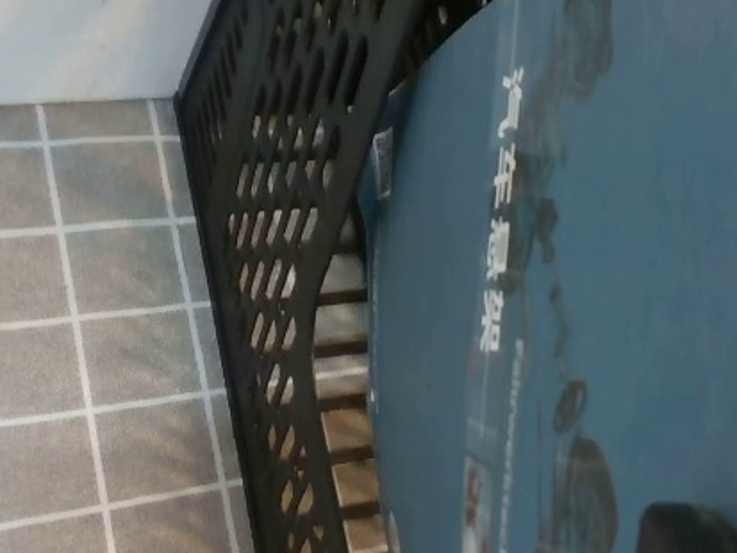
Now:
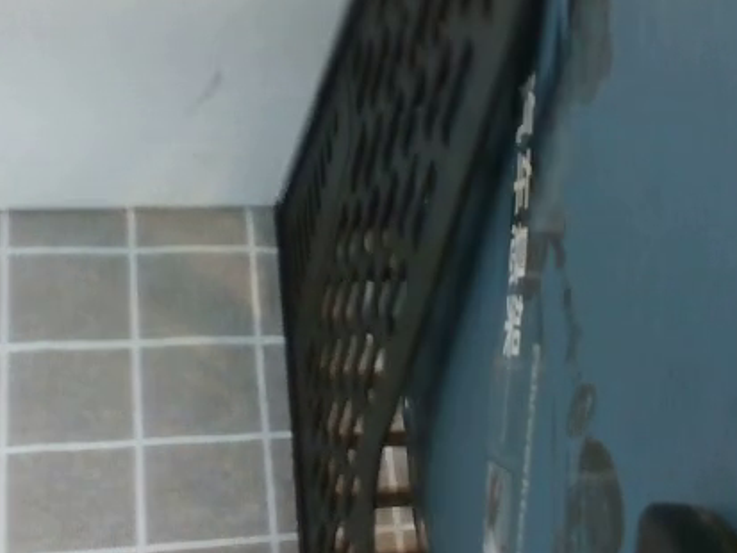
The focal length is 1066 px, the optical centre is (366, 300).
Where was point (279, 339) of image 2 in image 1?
[191, 219]
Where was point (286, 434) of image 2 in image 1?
[206, 303]
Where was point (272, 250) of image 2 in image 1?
[176, 138]
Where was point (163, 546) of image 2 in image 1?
[108, 407]
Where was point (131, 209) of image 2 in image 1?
[39, 105]
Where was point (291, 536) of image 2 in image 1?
[221, 390]
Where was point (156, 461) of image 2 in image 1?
[92, 333]
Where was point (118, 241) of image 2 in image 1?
[31, 135]
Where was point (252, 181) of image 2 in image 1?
[153, 74]
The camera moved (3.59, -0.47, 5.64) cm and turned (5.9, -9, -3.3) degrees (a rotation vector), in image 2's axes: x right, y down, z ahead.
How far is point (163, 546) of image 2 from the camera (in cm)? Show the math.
Same point in image 1: (108, 407)
Lens distortion: small
Without the rotation = (108, 407) rotated by (-5.9, 9, 3.3) degrees = (269, 505)
Disparity in x = 269 − 163 = 106 px
Pixels from centre = 269 − 366 = -97 px
Depth = (focal length × move right − pixels from centre × move ahead) / disparity = (1066 × 3.59 − (-97) × 5.64) / 106 = (3826.94 − (-547.08)) / 106 = 4374.02 / 106 = 41.3 cm
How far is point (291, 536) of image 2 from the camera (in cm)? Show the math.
Same point in image 1: (221, 390)
Lens distortion: small
Without the rotation = (221, 390) rotated by (-5.9, 9, 3.3) degrees = (380, 497)
Disparity in x = 380 − 291 = 89 px
Pixels from centre = 380 − 366 = 14 px
Depth = (focal length × move right − pixels from centre × move ahead) / disparity = (1066 × 3.59 − 14 × 5.64) / 89 = (3826.94 − 78.96) / 89 = 3747.98 / 89 = 42.1 cm
